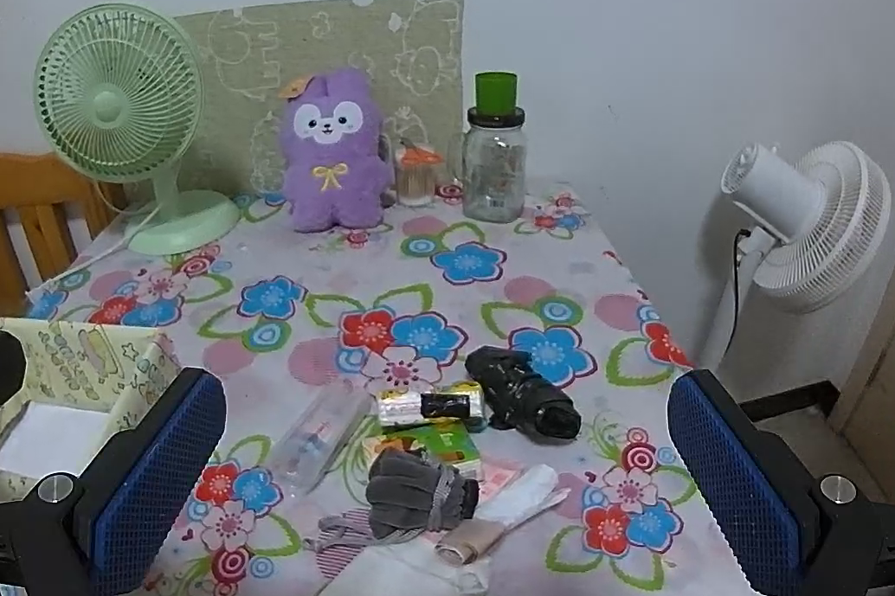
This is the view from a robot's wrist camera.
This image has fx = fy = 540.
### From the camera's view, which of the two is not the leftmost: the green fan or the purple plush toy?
the purple plush toy

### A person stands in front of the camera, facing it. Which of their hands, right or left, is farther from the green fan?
left

